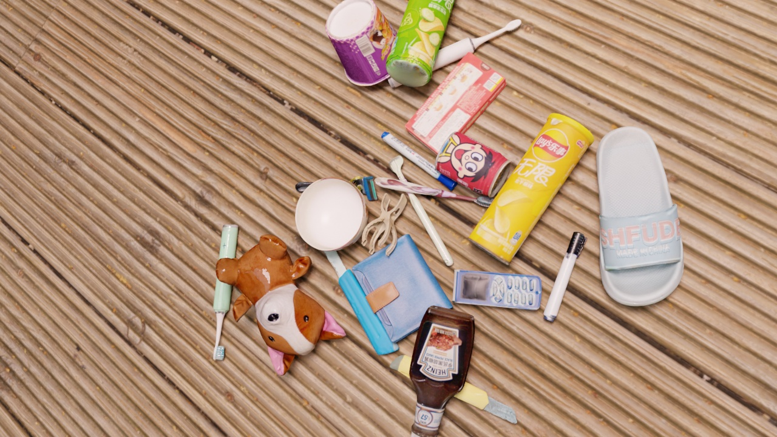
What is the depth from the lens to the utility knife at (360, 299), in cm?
85.5
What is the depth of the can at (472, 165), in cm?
81.1
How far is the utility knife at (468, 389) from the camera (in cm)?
79.2
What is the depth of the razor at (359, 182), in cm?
89.6
